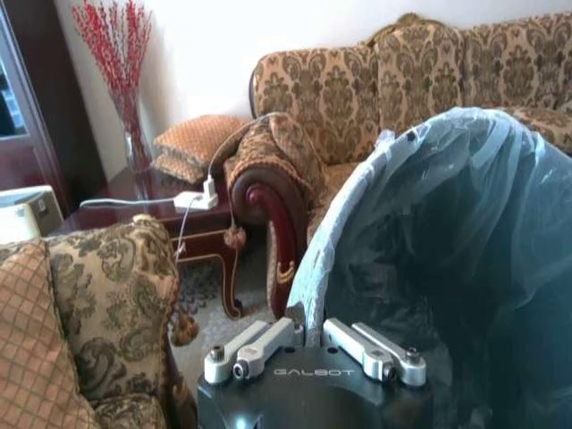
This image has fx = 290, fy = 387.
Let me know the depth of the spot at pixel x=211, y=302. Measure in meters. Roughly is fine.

around 1.6 m

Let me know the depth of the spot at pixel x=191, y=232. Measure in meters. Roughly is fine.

around 1.3 m

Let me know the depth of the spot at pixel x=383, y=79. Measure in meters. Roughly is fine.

around 1.7 m

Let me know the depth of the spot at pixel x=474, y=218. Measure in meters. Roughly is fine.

around 0.2 m

